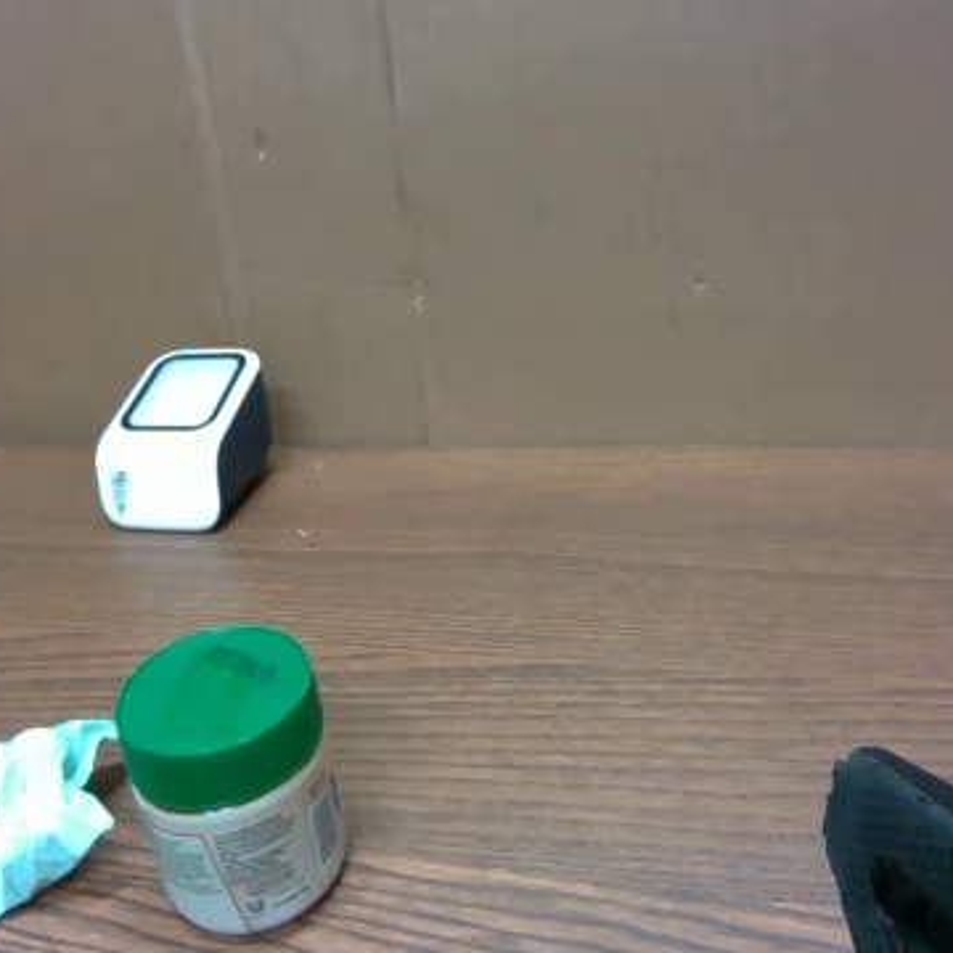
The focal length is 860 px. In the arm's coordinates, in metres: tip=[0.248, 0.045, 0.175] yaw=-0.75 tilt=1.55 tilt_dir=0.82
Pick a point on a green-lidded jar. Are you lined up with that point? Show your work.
Green-lidded jar: pixel (231, 779)
Spot straight below the gripper: below the image
Error right in the image ≈ -0.069 m
Error up in the image ≈ 0.123 m
Image right, in the arm's axes = (cos(yaw), sin(yaw)) = (cos(-0.75), sin(-0.75)) = (0.732, -0.682)
Image up, in the arm's axes = (-sin(yaw), cos(yaw)) = (0.682, 0.732)
Move = error right * image right + error up * image up = -0.069 * (0.732, -0.682) + 0.123 * (0.682, 0.732) = (0.033, 0.137) m
Goal = tip + move = (0.248, 0.045) + (0.033, 0.137) = (0.281, 0.182) m
Length of the move = sqrt(0.033^2 + 0.137^2) = 0.141 m
Lined up (within 0.02 m)? 0.141 >= 0.02, so no
